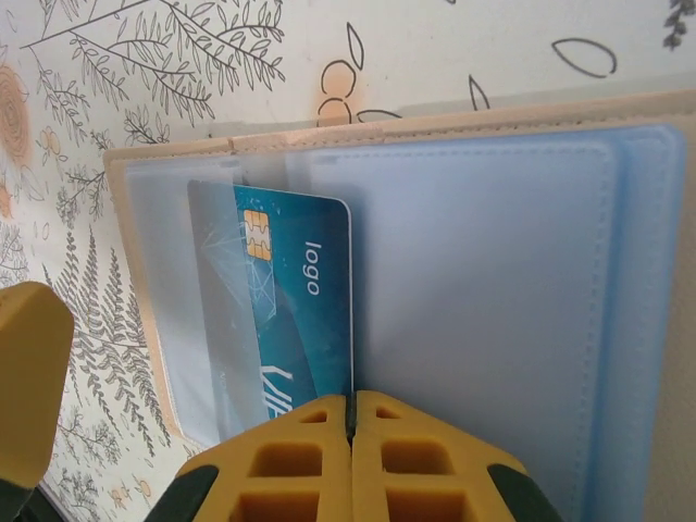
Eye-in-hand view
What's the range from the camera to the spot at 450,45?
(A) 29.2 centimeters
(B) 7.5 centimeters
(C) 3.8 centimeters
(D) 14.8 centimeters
B

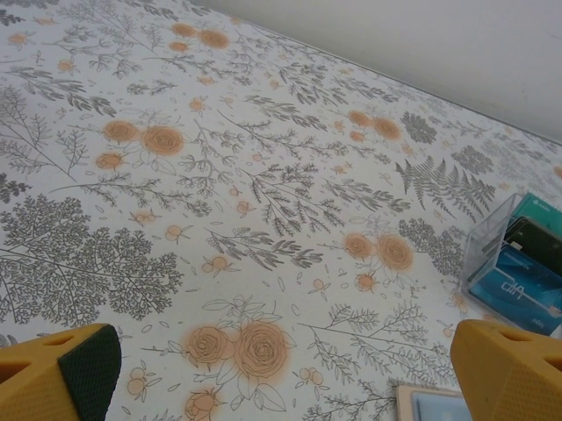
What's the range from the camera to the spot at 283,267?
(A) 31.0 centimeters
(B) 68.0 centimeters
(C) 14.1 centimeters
A

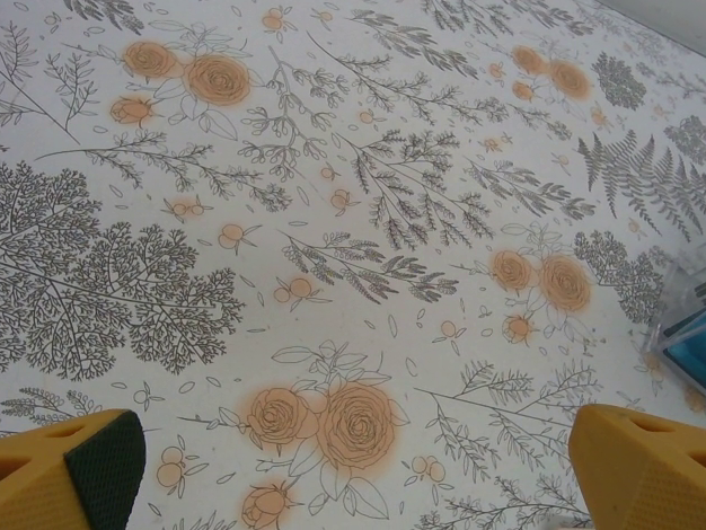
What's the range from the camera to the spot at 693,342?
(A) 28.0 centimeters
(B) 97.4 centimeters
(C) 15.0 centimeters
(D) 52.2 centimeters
A

